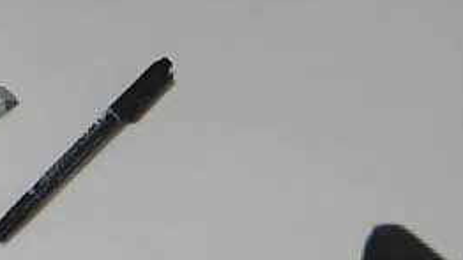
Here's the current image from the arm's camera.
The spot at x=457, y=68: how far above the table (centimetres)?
0.0 cm
